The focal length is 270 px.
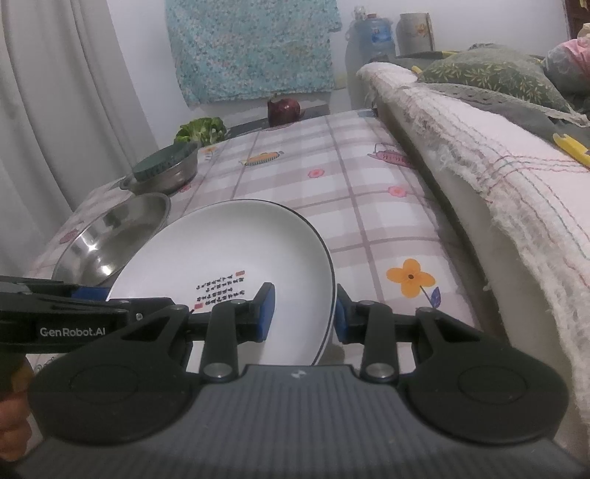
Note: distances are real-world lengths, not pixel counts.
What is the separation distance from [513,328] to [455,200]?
5.33 inches

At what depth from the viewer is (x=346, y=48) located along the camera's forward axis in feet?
5.755

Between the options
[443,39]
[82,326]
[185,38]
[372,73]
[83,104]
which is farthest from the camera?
[185,38]

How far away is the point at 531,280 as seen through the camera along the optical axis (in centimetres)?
11.0

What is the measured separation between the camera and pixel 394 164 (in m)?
0.339

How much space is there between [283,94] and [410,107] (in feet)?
6.092

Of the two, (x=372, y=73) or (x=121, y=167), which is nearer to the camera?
(x=372, y=73)

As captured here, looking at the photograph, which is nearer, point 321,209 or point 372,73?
point 321,209

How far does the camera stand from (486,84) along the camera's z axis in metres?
0.328

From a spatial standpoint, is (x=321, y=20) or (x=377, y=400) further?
(x=321, y=20)

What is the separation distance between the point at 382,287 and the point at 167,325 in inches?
5.84

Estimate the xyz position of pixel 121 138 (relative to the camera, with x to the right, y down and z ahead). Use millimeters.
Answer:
(-1259, -608, 1595)

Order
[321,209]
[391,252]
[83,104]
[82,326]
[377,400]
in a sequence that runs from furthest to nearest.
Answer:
[83,104]
[321,209]
[391,252]
[82,326]
[377,400]

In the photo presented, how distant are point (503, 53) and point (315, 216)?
22.40 inches

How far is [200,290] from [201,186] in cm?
26.8

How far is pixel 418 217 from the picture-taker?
0.806 feet

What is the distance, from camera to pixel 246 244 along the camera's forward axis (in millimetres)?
195

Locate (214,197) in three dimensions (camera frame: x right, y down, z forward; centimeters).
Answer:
(-11.7, -3.8, 36.9)

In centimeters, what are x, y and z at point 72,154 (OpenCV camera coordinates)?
(-135.5, -41.7, 119.1)

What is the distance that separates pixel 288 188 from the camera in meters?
0.333

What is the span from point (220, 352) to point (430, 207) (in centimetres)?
26.3

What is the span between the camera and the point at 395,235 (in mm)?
225

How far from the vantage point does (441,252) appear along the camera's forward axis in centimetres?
20.8
